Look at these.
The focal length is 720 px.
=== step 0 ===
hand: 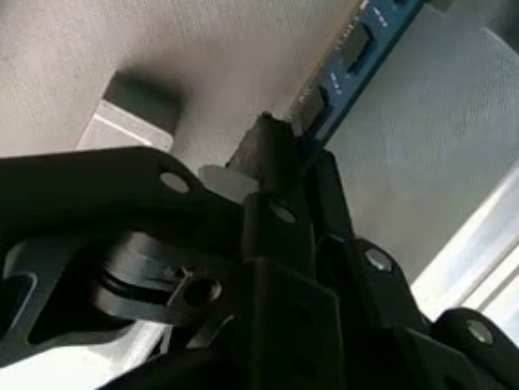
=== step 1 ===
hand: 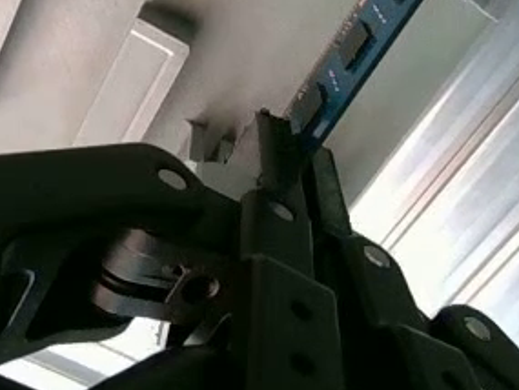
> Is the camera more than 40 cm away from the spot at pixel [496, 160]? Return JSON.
{"answer": false}
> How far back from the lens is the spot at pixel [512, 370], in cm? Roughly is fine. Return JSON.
{"answer_cm": 12}
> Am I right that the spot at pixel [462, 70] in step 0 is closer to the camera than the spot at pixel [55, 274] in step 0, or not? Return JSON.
{"answer": false}
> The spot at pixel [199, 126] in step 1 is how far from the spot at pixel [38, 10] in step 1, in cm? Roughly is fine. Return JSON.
{"answer_cm": 6}
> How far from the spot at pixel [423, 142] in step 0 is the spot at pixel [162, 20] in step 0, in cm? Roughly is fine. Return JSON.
{"answer_cm": 6}
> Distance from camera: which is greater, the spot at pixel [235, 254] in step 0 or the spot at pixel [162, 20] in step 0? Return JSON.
{"answer": "spot at pixel [162, 20] in step 0"}
